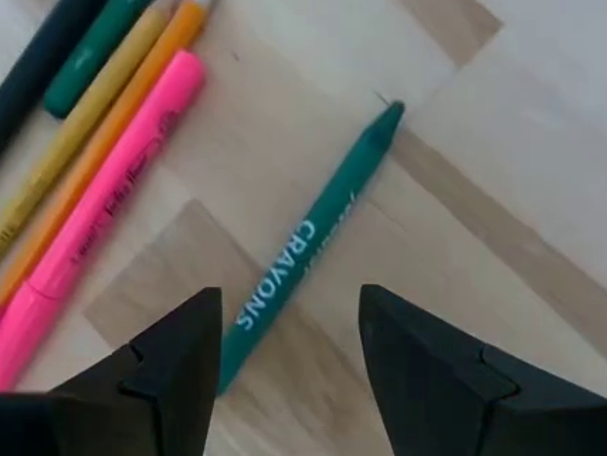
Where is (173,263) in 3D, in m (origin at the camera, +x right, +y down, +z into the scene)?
(-0.036, 0.010, 0.123)

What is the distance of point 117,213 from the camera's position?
0.410 ft

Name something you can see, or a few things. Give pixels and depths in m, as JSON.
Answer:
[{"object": "pink highlighter", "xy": [99, 225], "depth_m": 0.120}, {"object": "green crayon", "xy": [308, 253], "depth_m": 0.116}]

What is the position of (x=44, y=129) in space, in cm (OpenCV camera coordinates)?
(-7.7, -2.9, 12.8)

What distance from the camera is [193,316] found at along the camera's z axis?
0.085 m

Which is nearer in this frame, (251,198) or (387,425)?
(387,425)

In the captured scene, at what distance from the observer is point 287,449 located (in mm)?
119

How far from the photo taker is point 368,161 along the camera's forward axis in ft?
0.386

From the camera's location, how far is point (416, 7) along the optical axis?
0.124m

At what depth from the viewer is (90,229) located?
11.9cm

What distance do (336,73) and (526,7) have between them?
5.0 centimetres

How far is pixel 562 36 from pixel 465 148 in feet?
0.118

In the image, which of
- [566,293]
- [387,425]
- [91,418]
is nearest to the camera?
[91,418]

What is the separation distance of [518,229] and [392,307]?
4.6cm

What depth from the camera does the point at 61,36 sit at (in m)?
0.124

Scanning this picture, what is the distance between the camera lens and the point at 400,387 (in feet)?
0.279
